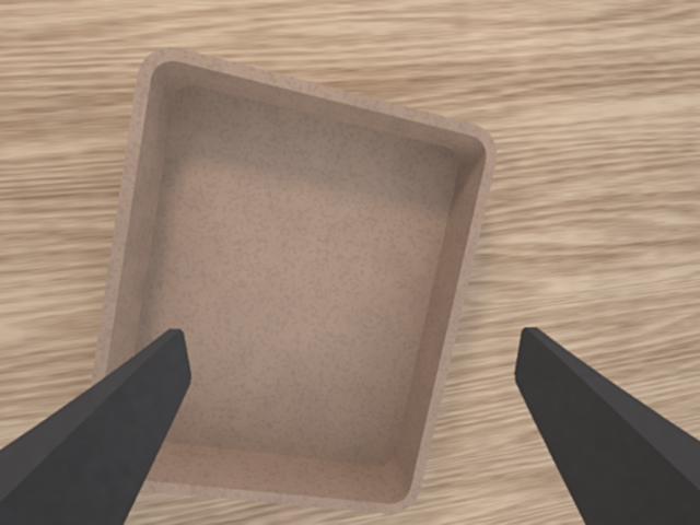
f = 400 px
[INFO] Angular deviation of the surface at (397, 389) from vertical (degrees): 90
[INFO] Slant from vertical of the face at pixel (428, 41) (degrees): 90
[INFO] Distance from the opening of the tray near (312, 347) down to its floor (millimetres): 37
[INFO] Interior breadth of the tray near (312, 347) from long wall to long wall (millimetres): 176
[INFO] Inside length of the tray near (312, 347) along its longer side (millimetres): 217
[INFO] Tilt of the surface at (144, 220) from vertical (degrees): 0
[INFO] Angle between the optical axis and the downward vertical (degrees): 10
